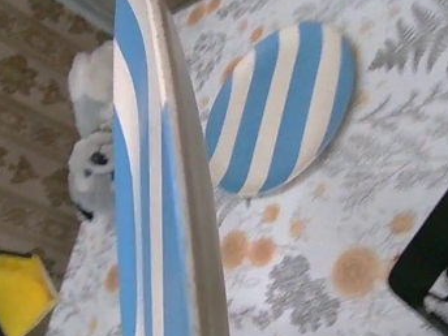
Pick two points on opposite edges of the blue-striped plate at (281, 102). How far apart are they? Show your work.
Actual size ~ 19.9 cm
Opposite edges: (228, 190), (329, 28)
Size in the image = sqrt((329 - 228)**2 + (190 - 28)**2) = 191 px
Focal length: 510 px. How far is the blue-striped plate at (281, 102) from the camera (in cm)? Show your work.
Depth = focal length * actual size / size in the image = 510 * 19.9 / 191 = 53.1 cm
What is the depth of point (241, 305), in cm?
48.1
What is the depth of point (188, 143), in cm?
7.1
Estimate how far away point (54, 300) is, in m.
0.293
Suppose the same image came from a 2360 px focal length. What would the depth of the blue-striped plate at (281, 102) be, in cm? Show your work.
Depth = focal length * actual size / size in the image = 2360 * 19.9 / 191 = 245.9 cm
